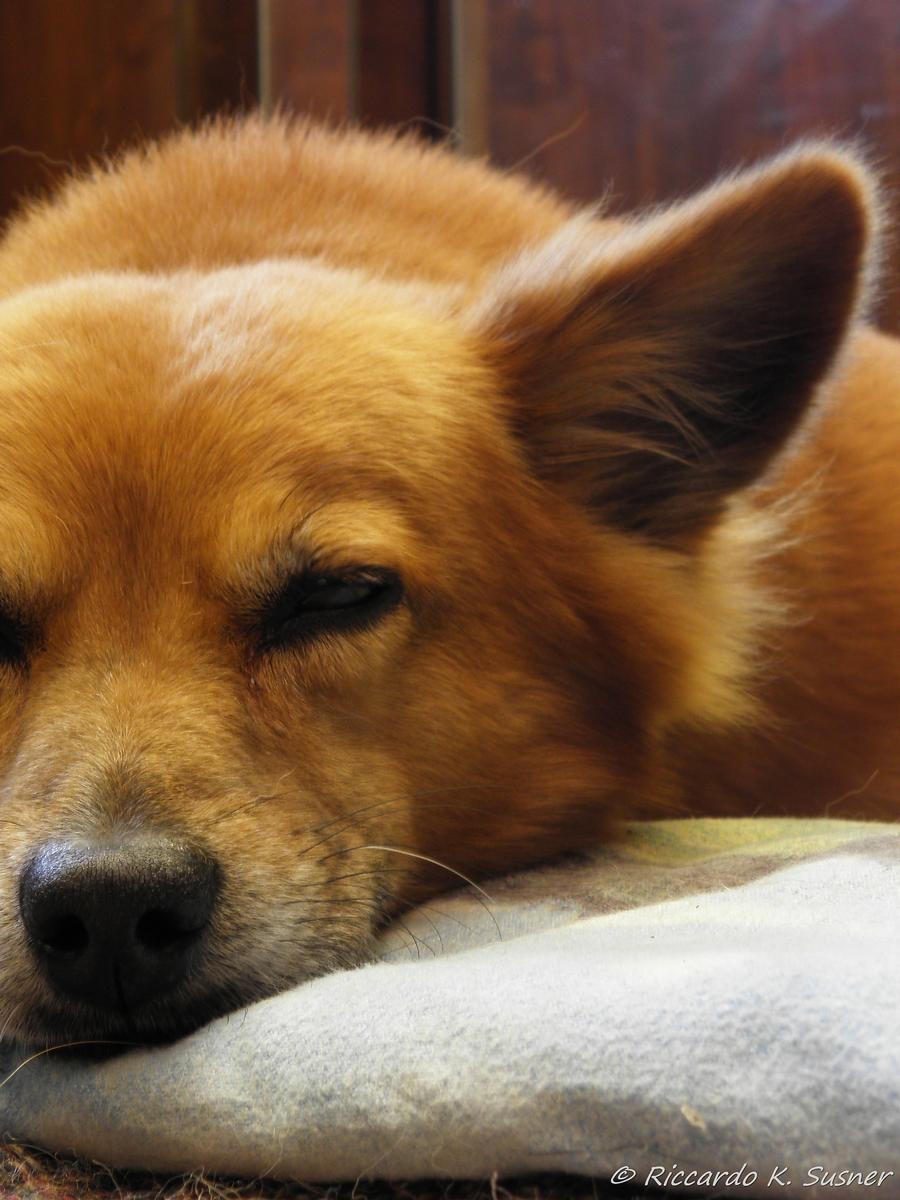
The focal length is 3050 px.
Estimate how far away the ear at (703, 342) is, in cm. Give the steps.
Edge pixels: (481, 339), (880, 207)
Actual size ≈ 9.0 cm
Apparent size = √((880 - 481)² + (339 - 207)²) = 420 px
Distance = focal length · actual size / apparent size = 3050 · 9.0 / 420 = 65.4 cm
